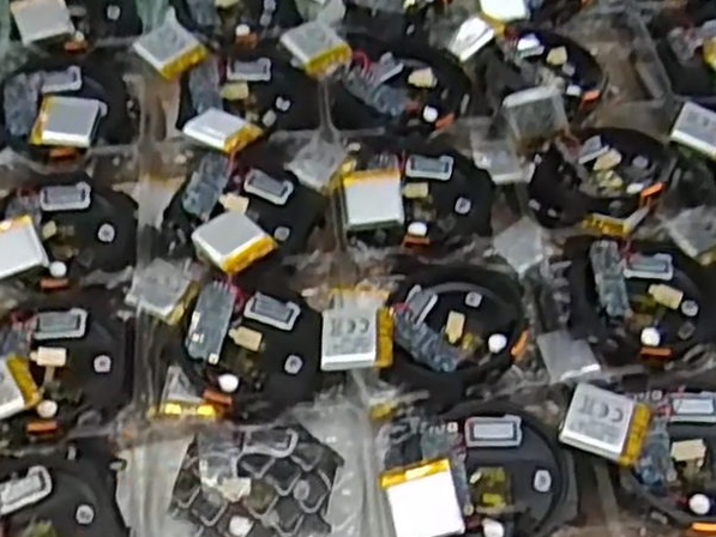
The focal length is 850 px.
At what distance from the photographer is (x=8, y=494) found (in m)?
0.258

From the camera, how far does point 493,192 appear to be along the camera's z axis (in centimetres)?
33.4

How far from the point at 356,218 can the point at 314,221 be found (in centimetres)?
1.8

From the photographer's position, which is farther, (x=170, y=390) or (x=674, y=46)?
(x=674, y=46)

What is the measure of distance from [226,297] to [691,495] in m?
0.165

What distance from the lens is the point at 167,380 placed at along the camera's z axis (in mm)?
288

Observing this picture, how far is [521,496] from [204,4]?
0.251m

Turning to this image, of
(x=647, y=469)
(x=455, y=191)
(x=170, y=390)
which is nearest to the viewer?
(x=647, y=469)

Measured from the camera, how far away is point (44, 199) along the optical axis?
1.058 feet

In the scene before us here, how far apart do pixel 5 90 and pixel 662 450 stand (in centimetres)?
28.1

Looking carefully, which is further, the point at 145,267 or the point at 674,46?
the point at 674,46

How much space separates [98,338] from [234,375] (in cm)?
5.2

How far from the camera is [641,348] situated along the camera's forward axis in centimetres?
28.2

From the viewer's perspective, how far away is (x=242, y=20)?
1.260 feet

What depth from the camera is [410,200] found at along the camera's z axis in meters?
0.327

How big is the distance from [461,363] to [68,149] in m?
0.175

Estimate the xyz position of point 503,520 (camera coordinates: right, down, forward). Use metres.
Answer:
(0.044, 0.077, 0.254)

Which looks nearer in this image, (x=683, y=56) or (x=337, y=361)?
(x=337, y=361)

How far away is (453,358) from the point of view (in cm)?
27.7

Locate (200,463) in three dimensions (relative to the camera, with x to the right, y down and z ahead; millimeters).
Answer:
(-53, 66, 281)

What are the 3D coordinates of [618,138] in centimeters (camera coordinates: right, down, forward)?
(10.4, -5.1, 34.4)

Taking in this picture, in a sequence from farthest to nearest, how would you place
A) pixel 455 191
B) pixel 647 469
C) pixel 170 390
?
pixel 455 191
pixel 170 390
pixel 647 469

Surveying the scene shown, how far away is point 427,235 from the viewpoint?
31.7 cm
